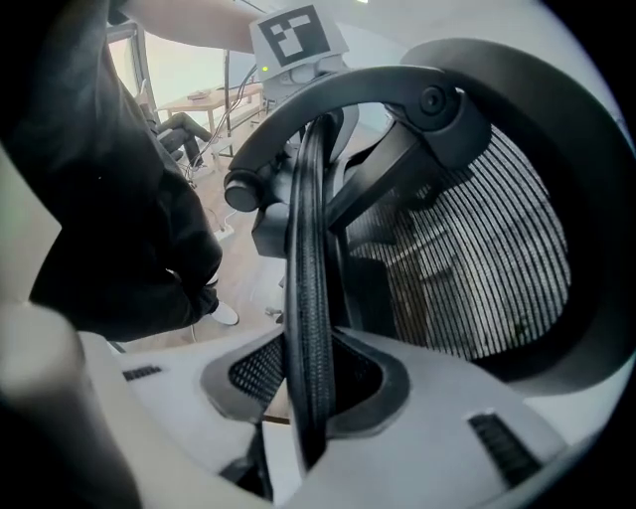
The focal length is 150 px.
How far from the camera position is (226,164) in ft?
5.20

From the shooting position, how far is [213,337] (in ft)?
2.55
